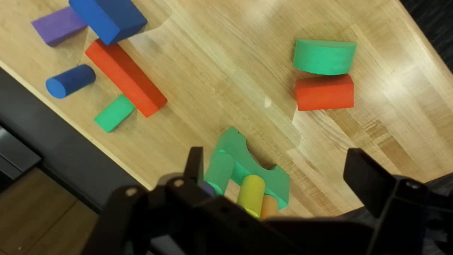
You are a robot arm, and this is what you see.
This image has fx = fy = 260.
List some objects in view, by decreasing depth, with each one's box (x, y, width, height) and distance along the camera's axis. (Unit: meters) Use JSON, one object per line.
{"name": "green rectangular block", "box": [94, 95, 42, 38], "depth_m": 0.489}
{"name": "red rectangular block", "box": [85, 39, 82, 78], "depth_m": 0.427}
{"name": "yellow cylinder block", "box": [260, 195, 19, 25], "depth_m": 0.426}
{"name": "purple block", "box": [32, 6, 55, 41], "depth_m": 0.416}
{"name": "green arch block", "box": [205, 127, 85, 82], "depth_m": 0.415}
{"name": "yellow cylinder block", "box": [237, 175, 28, 43], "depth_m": 0.391}
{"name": "green cylinder block", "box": [204, 153, 31, 42], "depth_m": 0.370}
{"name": "red rectangular block", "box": [296, 74, 58, 37], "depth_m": 0.363}
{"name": "blue rectangular block", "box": [69, 0, 78, 45], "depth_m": 0.351}
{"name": "green half-circle block", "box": [293, 39, 64, 36], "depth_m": 0.341}

